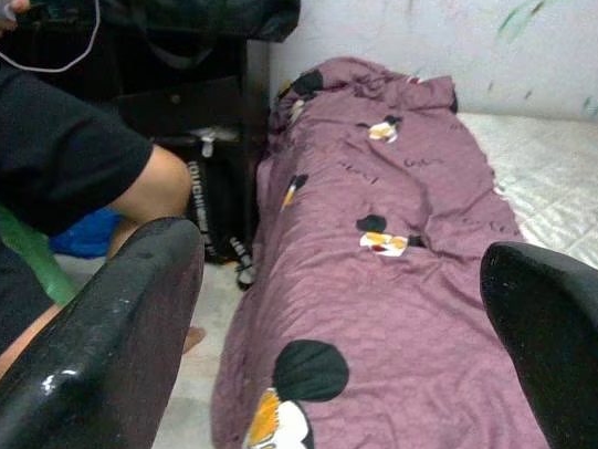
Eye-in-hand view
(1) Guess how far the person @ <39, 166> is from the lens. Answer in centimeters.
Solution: Approximately 68.4 cm.
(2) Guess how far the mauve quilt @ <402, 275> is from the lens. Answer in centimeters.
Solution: Approximately 69.4 cm.
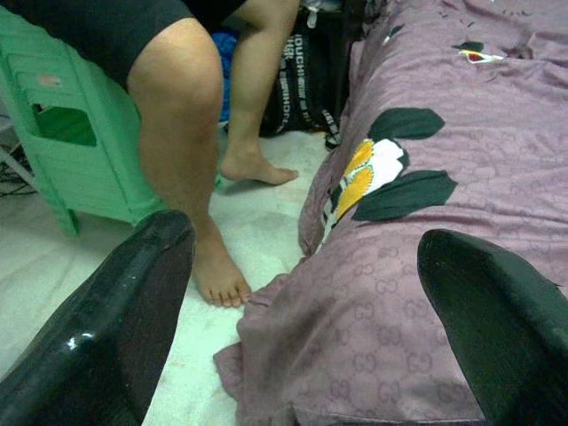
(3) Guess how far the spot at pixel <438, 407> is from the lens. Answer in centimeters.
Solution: Approximately 19.6 cm.
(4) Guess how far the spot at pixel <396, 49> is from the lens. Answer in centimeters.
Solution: Approximately 71.8 cm.
